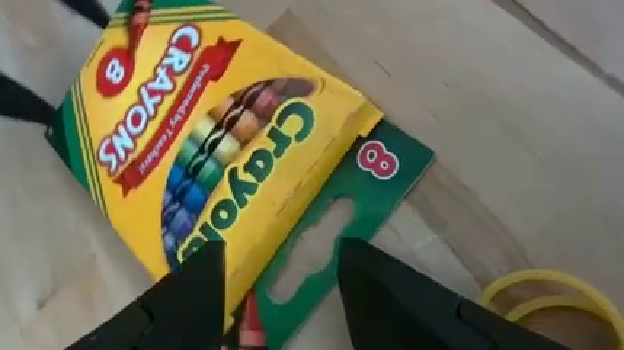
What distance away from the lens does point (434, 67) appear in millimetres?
117

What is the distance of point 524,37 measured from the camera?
0.362 feet

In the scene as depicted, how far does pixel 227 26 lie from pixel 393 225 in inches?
2.68

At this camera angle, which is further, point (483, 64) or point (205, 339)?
point (483, 64)

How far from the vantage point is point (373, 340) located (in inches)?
3.54

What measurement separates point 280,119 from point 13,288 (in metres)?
0.118

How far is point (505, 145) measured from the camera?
0.349 ft

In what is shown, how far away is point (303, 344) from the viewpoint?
11.0 centimetres

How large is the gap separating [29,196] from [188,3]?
93mm

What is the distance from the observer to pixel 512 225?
102 millimetres

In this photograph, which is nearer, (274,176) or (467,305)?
(467,305)

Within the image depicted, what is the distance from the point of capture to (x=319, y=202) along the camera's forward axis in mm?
115

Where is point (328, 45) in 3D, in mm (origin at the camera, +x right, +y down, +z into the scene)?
(4, -34, 129)

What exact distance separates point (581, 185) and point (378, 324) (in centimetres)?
4.9

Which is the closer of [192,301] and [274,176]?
[192,301]

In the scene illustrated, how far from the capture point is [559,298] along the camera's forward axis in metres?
0.096

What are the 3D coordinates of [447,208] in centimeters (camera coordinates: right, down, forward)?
(2.9, 0.7, 10.8)
